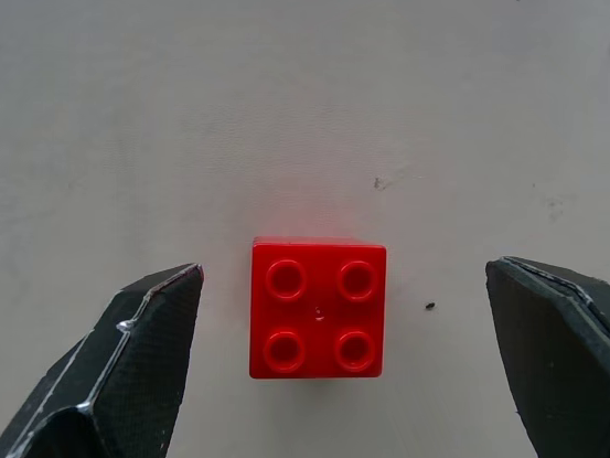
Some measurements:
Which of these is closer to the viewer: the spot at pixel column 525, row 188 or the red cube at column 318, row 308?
The red cube at column 318, row 308

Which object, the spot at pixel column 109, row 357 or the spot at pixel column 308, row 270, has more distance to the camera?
The spot at pixel column 308, row 270

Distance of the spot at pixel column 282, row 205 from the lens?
~12.6 cm

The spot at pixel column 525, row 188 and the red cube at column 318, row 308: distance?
~8.1 cm

